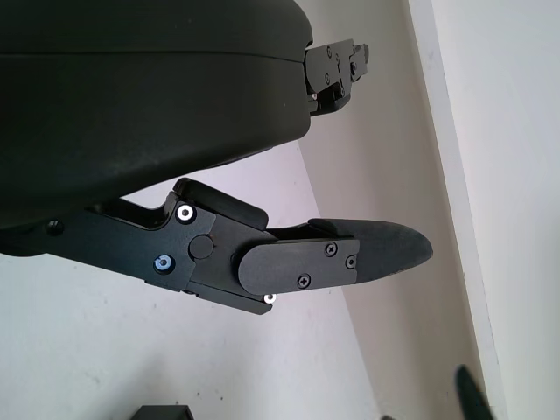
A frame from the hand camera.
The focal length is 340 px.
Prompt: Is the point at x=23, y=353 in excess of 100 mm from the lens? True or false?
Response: true

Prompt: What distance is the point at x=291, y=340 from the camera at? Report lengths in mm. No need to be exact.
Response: 356

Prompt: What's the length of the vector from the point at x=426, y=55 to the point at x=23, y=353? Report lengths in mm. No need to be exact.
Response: 453

